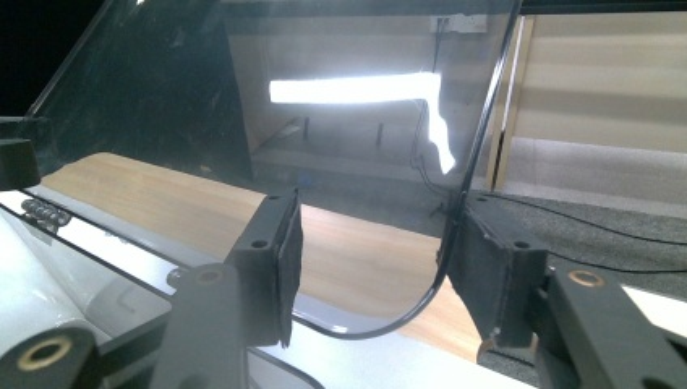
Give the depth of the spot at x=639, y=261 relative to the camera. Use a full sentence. From the viewpoint of this photo, the spot at x=639, y=261 is 106.1 cm away.
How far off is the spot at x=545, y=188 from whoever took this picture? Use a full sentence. From the look of it, the spot at x=545, y=188 is 136.4 cm from the camera.
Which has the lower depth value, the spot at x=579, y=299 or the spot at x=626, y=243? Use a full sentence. Comparing how far the spot at x=579, y=299 and the spot at x=626, y=243 are from the camera, the nearer is the spot at x=579, y=299.
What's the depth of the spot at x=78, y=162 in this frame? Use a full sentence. The depth of the spot at x=78, y=162 is 21.0 cm.
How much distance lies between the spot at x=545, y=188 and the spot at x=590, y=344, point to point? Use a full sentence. The straight-line distance between the spot at x=545, y=188 and the spot at x=590, y=344 is 151.1 cm.
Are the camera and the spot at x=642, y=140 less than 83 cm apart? no
